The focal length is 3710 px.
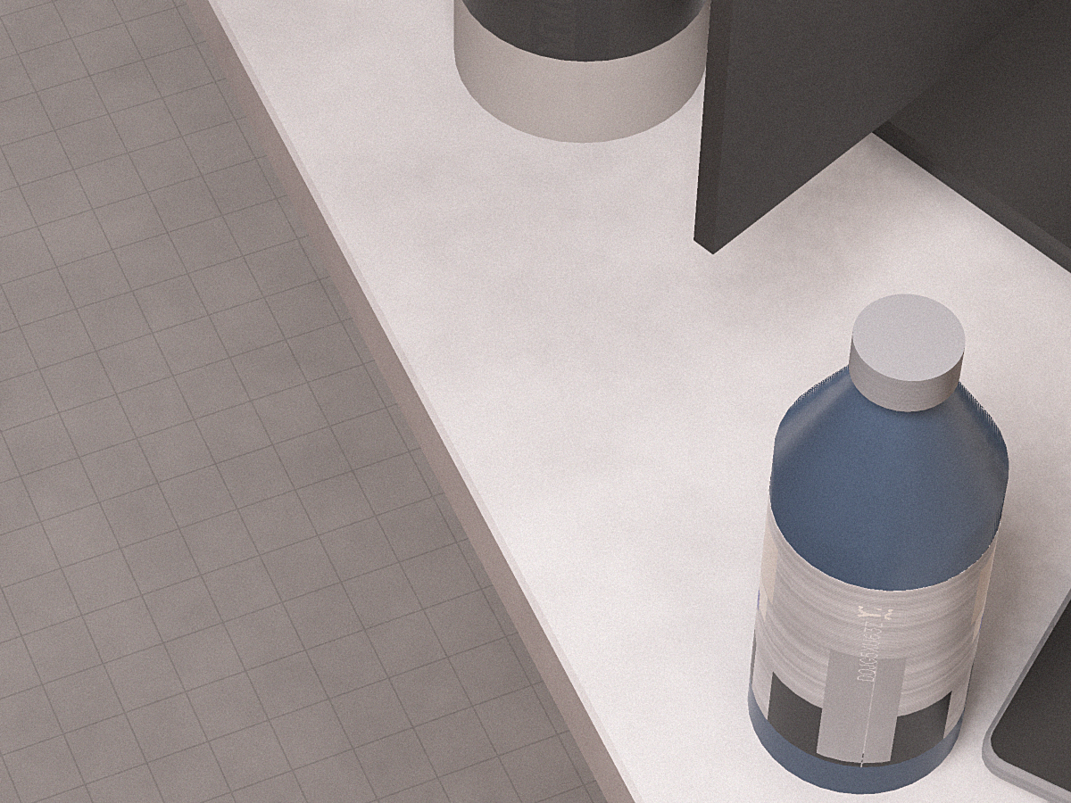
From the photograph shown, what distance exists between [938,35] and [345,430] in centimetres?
102.4

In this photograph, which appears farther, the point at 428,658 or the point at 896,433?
the point at 428,658

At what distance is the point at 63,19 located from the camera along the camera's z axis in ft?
7.59

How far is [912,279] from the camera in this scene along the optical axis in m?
1.23

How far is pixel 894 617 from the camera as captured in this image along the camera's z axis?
1.03 m

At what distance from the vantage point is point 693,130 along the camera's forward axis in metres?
1.27

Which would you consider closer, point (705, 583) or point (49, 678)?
point (705, 583)

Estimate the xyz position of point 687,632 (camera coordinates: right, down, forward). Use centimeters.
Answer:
(4.7, 7.1, 113.6)

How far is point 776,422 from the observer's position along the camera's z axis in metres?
1.19

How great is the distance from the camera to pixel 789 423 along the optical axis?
102.6 centimetres

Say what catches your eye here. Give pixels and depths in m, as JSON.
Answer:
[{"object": "bottle", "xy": [876, 558], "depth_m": 1.008}]

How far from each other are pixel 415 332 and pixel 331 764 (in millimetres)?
799

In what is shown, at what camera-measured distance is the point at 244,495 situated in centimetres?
208.5

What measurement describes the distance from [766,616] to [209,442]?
1.07m

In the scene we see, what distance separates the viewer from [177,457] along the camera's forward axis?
2101 mm

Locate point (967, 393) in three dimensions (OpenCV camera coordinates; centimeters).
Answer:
(11.8, -0.2, 101.2)

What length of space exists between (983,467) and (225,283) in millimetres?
1213

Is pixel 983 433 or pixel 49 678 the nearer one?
pixel 983 433
